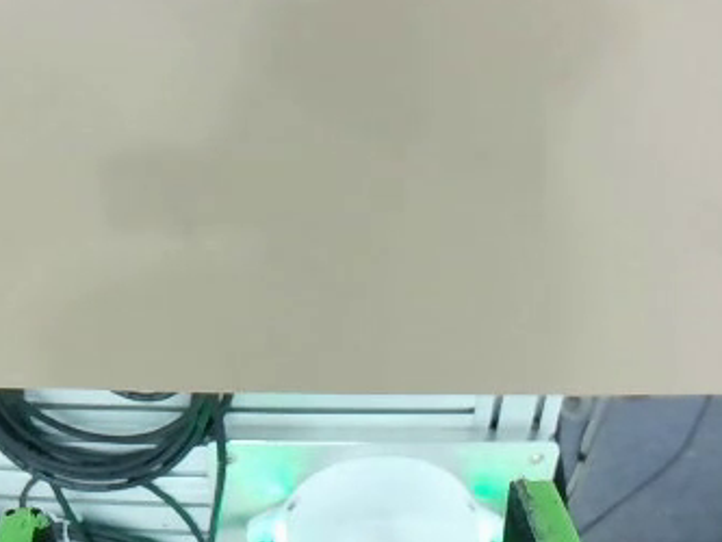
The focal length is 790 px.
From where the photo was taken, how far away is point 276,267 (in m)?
0.296

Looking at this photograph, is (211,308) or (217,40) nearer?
(217,40)

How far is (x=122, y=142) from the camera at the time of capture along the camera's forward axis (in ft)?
0.881

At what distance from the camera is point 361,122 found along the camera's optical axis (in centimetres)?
27.2

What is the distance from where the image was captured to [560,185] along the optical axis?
0.287 metres

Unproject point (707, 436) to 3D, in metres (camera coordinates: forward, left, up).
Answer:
(1.567, -0.758, -0.341)

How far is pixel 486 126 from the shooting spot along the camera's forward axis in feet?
0.902

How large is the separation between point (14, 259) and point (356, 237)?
13.3cm

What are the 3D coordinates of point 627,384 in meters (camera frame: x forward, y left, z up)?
(0.331, -0.118, -0.048)

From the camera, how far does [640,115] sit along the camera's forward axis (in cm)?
27.5

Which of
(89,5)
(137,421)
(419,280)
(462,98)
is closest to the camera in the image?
(89,5)

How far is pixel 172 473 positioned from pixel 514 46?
1.282ft

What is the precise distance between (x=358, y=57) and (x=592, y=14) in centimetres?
8.3

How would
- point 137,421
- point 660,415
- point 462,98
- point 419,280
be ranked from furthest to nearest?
point 660,415, point 137,421, point 419,280, point 462,98

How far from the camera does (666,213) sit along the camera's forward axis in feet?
0.965

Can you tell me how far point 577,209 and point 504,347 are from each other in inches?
2.58

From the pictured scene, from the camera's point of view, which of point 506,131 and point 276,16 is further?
point 506,131

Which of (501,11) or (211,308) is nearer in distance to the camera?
(501,11)

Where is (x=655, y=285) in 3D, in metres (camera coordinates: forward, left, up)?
(0.309, -0.121, -0.004)

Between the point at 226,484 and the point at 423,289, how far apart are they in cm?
29.1

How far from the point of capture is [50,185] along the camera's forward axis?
274mm

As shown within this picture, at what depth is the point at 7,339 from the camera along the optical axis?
0.303 metres

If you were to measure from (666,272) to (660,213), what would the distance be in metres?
0.027
